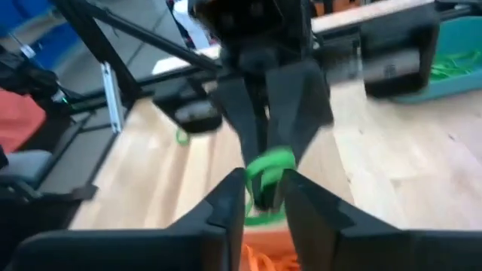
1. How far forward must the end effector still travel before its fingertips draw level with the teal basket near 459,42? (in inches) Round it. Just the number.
12
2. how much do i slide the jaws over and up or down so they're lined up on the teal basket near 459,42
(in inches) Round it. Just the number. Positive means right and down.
(13, -2)
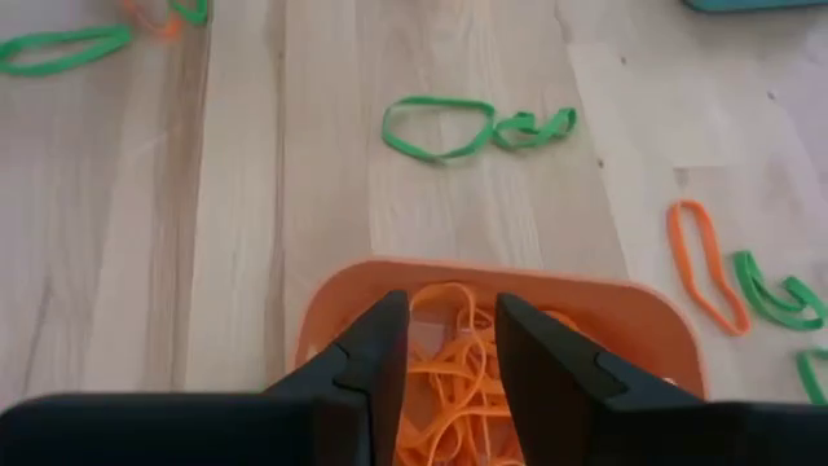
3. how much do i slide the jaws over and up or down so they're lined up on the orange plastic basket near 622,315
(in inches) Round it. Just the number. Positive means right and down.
(3, 2)
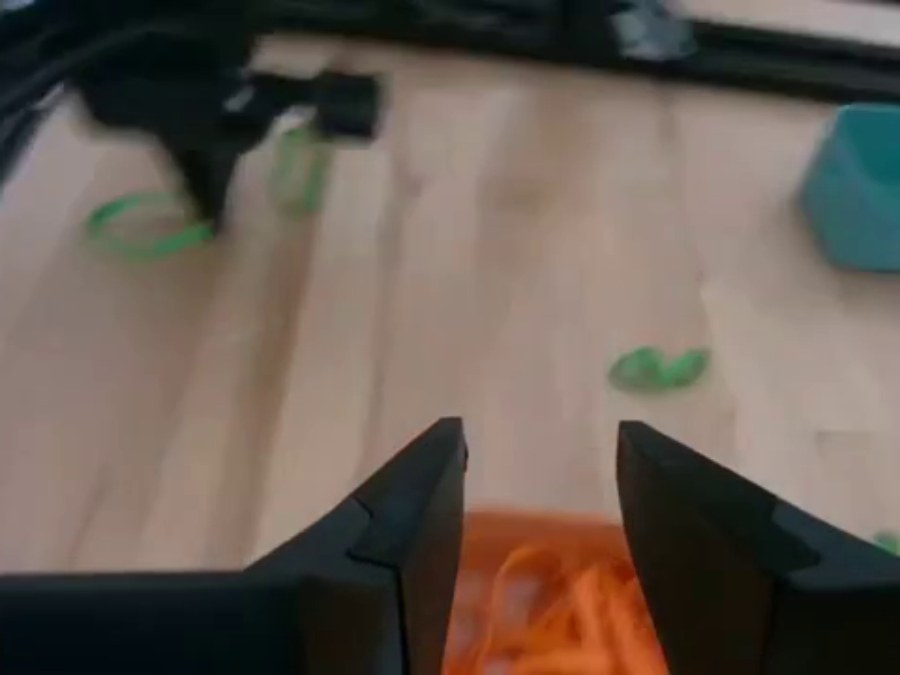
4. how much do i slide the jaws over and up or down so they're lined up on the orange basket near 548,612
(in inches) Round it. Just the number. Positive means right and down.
(1, 5)
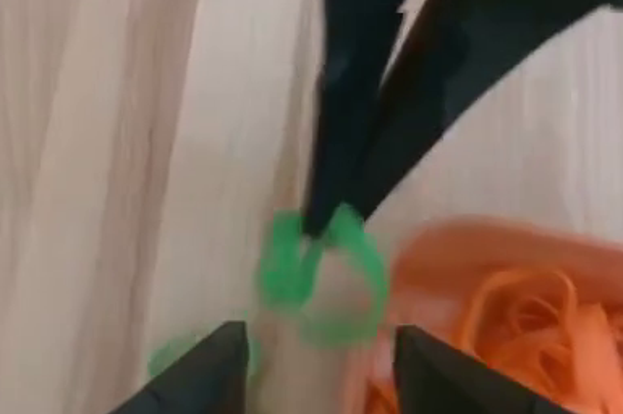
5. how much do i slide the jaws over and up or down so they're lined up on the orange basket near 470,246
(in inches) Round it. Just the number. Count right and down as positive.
(2, 0)
